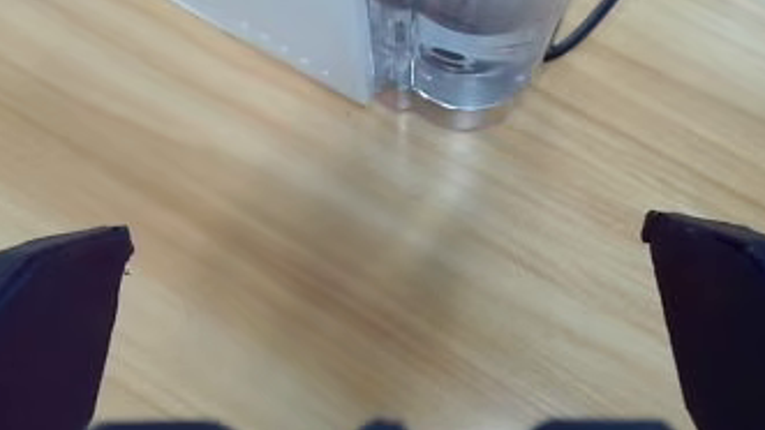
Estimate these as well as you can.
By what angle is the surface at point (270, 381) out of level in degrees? 0 degrees.
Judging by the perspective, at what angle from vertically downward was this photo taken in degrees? 15 degrees.
